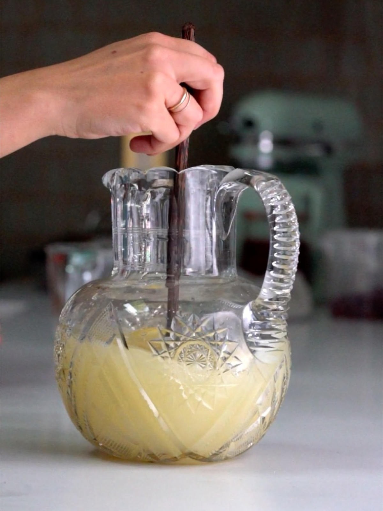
Prompt: I need the actual distance from the glass pitcher at <206, 331> to the blurred kitchen appliance at <296, 160>, not the on-screen one. I need it in centimetres.
Response: Approx. 120.0 cm

Prompt: In this picture, how far from the camera is the ribbed glass handle at <278, 237>? I need it in centimetres.
Response: Approx. 70.2 cm

Prompt: Compute the depth of the glass pitcher in camera coordinates. I need it in centimetres.
Response: Approx. 69.7 cm

Prompt: What is the direct line distance between the ribbed glass handle at <278, 237> and the surface at <176, 250>? I need it in centimetres.
Response: Approx. 7.2 cm

